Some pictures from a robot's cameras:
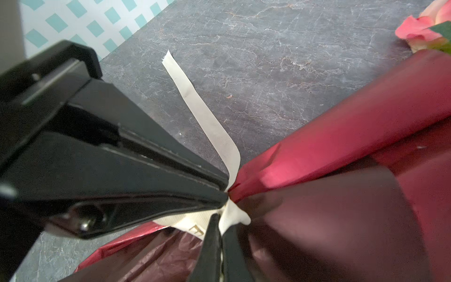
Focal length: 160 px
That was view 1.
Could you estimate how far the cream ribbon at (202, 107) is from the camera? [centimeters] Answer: 20.5 centimeters
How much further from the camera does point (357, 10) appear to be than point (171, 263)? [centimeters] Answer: 6.8 centimeters
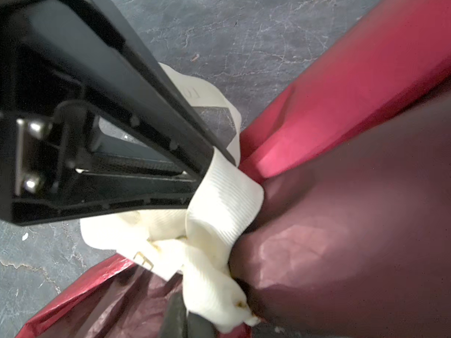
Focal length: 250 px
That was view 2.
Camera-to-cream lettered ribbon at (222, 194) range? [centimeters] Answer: 8.8 centimeters
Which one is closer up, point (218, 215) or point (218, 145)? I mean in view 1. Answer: Point (218, 215)
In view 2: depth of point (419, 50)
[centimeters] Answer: 9.5 centimeters
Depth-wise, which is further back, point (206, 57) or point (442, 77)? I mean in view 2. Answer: Point (206, 57)
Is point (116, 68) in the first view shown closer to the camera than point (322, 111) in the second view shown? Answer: No
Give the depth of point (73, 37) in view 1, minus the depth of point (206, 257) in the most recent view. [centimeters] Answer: 32.1 centimeters
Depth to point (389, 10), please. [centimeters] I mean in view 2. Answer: 10.7 centimeters
